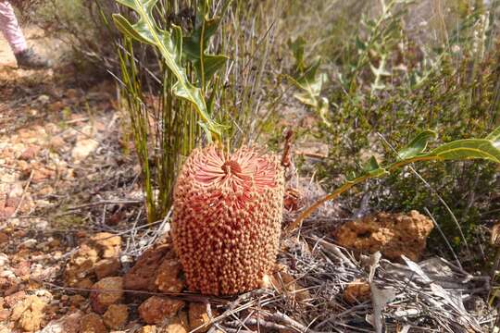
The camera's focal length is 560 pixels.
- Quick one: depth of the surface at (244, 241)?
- 0.384 m
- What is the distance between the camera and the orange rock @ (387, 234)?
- 0.472 m
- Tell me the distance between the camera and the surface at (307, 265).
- 0.460 m
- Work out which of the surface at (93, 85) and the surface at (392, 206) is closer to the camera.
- The surface at (392, 206)
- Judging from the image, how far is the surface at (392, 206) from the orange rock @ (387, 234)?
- 0.053 m
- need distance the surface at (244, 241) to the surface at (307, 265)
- 0.096 m
